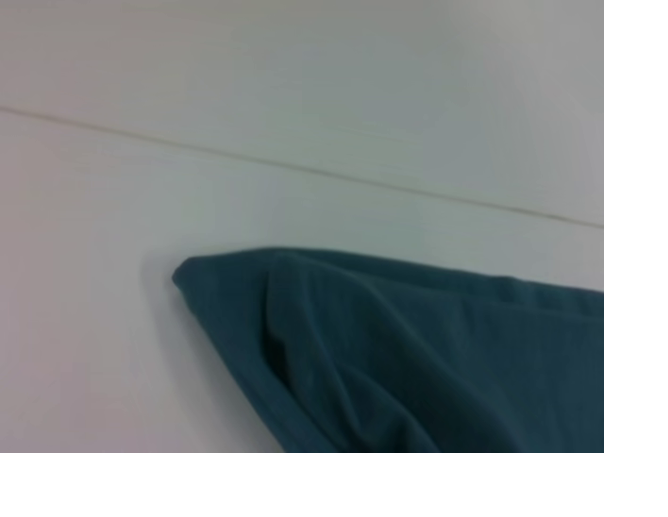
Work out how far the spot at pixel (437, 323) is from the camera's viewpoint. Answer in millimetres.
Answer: Around 286 mm.
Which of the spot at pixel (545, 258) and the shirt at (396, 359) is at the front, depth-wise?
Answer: The shirt at (396, 359).
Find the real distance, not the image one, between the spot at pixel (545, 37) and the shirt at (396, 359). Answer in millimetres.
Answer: Around 527 mm.
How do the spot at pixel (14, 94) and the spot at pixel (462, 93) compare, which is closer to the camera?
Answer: The spot at pixel (14, 94).
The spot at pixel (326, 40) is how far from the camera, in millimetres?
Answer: Around 443 mm.
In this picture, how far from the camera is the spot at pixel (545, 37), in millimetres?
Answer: Around 647 mm.
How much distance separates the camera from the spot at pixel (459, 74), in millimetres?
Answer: Around 495 mm.
